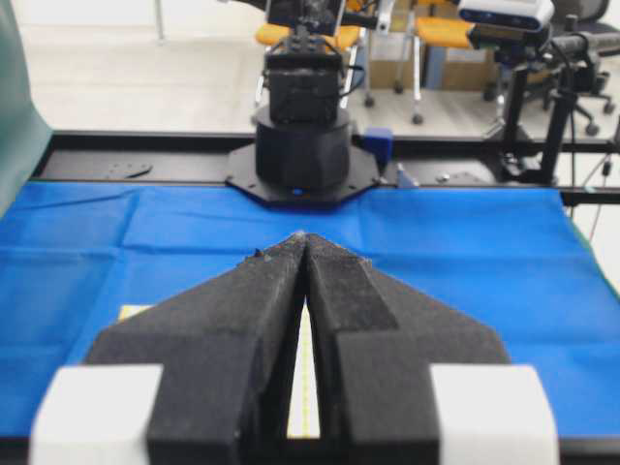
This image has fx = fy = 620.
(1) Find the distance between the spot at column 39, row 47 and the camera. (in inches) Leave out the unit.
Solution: 154.8
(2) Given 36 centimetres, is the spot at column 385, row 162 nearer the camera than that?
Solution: No.
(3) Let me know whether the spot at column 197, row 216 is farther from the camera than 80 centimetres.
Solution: No.
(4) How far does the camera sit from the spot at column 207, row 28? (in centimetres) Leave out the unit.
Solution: 418.8
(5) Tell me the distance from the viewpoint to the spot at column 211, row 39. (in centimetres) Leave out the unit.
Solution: 415.6
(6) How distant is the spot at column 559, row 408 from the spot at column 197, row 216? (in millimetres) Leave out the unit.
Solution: 404
